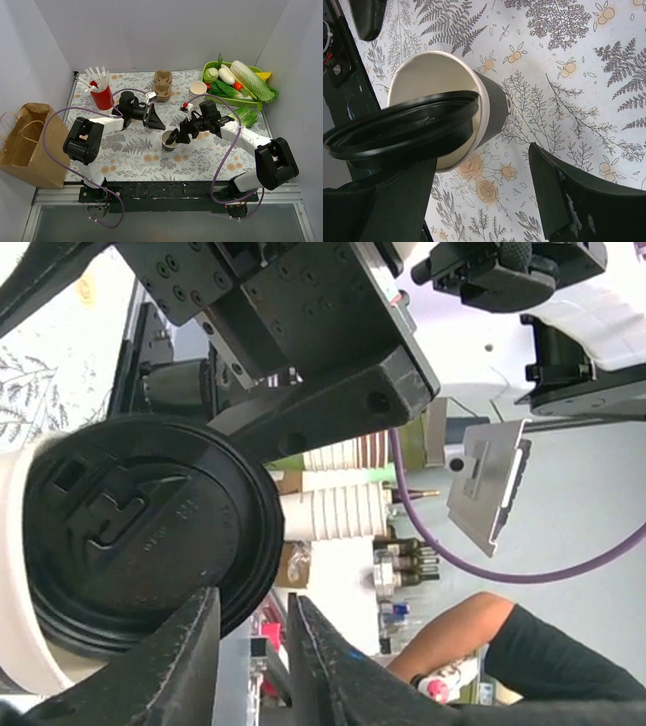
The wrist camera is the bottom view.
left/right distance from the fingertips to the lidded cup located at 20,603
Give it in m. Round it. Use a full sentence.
The side-to-side move that centers the gripper on the lidded cup located at 20,603 is 0.06 meters to the left.
